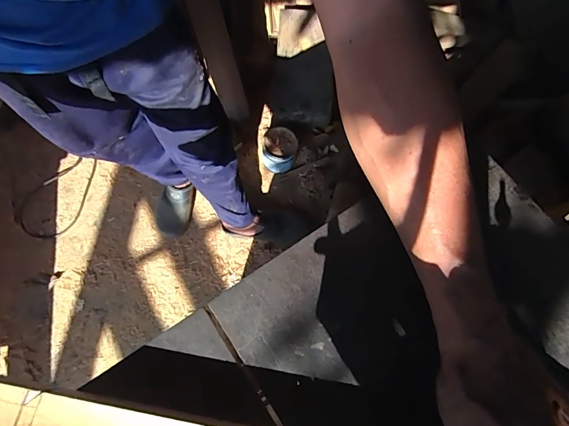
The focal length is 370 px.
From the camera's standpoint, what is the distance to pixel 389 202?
283mm

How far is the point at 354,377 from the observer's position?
0.940ft

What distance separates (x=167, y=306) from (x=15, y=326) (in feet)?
1.403

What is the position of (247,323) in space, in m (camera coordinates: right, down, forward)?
(-0.029, 0.089, 0.298)

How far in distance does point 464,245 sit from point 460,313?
0.047 metres

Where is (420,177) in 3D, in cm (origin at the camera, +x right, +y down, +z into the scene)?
(9.6, -2.5, 26.1)

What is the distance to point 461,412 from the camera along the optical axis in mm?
243

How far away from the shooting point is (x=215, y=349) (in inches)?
11.44

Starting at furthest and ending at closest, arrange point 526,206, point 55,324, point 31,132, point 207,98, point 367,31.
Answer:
point 31,132 > point 55,324 > point 207,98 > point 526,206 > point 367,31

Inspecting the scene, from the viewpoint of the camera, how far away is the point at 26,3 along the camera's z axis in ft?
1.388

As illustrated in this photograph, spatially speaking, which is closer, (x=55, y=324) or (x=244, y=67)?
(x=55, y=324)

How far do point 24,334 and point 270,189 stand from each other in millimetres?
843

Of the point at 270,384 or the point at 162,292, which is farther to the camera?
the point at 162,292

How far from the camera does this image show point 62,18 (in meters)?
0.458

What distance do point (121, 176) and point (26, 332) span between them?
0.537m

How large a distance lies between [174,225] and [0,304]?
556mm

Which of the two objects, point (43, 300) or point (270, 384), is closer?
point (270, 384)

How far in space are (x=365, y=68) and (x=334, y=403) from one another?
250 millimetres

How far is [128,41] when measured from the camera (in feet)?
1.915

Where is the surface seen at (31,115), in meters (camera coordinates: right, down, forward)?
(-0.438, -0.170, 0.643)

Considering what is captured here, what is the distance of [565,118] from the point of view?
112.6 centimetres

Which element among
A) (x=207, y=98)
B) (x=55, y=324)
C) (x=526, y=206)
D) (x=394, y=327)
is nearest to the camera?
(x=394, y=327)

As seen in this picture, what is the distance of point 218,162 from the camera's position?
90.3 centimetres
